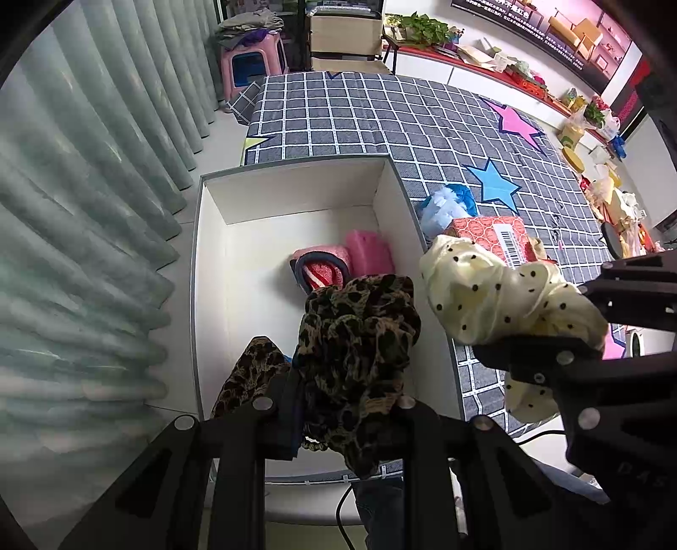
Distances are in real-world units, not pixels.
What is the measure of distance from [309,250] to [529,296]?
0.782ft

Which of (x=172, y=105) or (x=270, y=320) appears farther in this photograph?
(x=172, y=105)

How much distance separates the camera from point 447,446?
0.062m

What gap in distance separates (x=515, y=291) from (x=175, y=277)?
3.382 ft

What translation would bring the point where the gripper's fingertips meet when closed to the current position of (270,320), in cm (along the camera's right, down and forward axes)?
(-6.9, 0.2, 15.2)

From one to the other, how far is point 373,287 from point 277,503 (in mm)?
888

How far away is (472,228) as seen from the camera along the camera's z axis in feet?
0.542

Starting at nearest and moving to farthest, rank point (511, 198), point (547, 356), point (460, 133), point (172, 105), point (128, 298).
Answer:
1. point (547, 356)
2. point (511, 198)
3. point (460, 133)
4. point (128, 298)
5. point (172, 105)

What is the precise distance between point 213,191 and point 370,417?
27.1 centimetres

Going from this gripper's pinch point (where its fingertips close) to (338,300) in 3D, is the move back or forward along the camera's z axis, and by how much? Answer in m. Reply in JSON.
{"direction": "back", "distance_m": 0.030}

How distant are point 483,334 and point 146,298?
92.4cm

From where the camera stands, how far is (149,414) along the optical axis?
653 millimetres

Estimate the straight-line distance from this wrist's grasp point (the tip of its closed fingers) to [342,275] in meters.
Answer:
0.138

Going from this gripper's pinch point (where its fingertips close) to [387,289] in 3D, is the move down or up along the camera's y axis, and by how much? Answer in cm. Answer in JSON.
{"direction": "up", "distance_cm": 3.4}

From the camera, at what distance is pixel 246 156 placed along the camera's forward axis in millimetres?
359

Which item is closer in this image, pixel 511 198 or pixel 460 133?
pixel 511 198

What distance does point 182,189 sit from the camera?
96.9cm

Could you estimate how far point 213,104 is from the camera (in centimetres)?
108.5

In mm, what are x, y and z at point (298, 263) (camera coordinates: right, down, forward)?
(-34, -24, 261)

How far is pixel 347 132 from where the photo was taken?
386 millimetres

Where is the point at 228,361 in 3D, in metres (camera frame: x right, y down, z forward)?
(-0.109, 0.077, 0.249)

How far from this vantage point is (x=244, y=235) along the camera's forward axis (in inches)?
12.28

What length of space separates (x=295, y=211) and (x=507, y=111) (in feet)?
2.229

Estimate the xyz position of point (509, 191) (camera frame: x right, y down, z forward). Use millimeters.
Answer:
(330, -181, 377)

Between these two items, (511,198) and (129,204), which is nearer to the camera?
(511,198)

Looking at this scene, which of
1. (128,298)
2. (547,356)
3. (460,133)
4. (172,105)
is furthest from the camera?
(172,105)

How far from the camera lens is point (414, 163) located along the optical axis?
14.70 inches
